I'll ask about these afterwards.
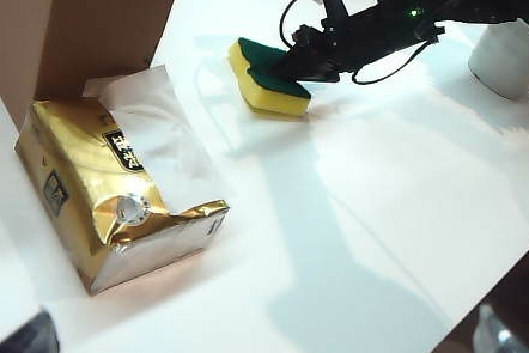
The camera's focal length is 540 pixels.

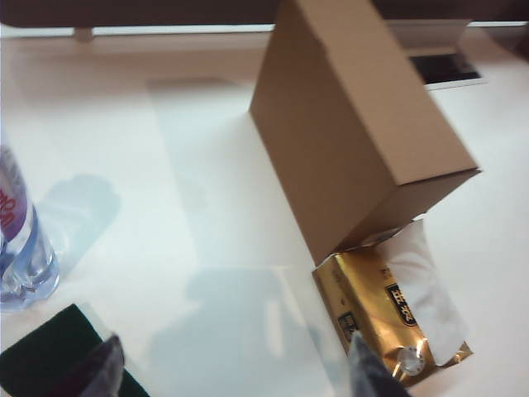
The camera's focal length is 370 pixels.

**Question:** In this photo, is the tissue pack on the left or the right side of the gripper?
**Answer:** right

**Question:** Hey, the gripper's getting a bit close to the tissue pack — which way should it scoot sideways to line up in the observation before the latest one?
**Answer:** left

